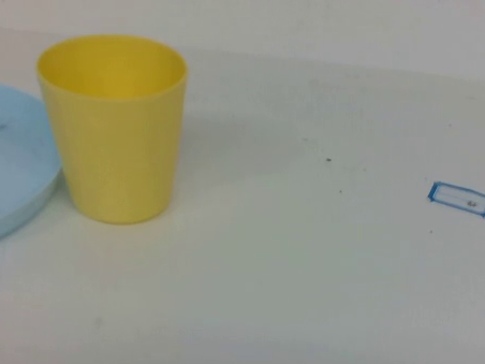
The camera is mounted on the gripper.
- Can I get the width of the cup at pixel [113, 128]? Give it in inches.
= 2.7
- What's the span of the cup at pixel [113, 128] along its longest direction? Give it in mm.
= 107
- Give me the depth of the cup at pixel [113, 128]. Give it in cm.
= 32.5
